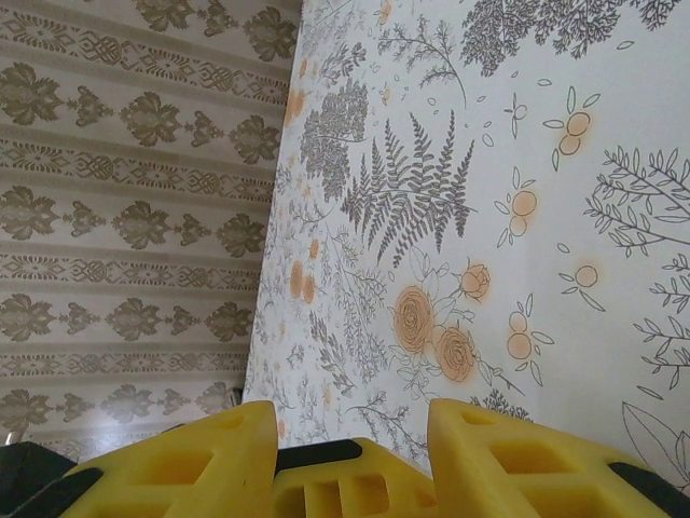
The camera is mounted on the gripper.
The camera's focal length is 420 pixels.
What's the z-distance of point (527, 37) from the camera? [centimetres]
18.7 cm
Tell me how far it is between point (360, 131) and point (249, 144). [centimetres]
31.2 cm
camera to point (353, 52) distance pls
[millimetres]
359 mm
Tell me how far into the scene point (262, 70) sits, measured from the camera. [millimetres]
578 mm
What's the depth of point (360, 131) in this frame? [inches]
13.2 in
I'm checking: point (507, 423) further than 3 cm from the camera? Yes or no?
Yes
